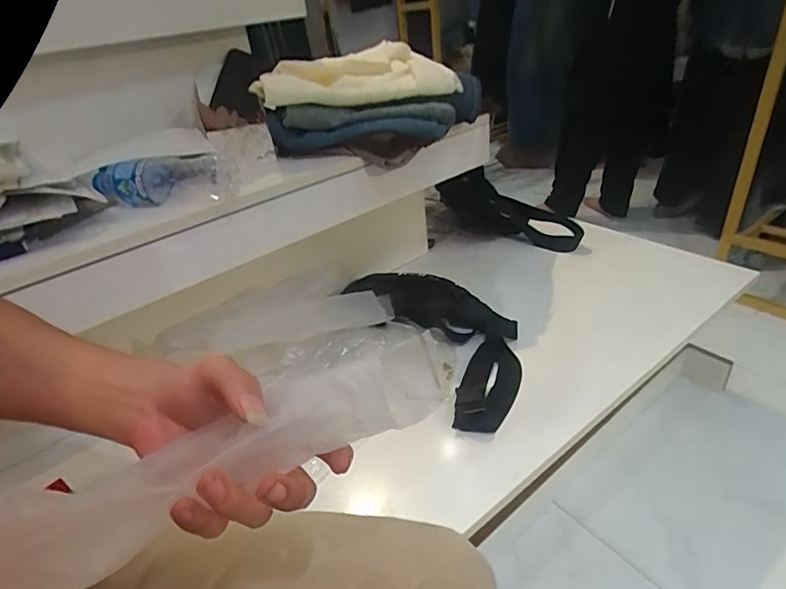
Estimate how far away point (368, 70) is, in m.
0.884
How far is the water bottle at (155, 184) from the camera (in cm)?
67.4
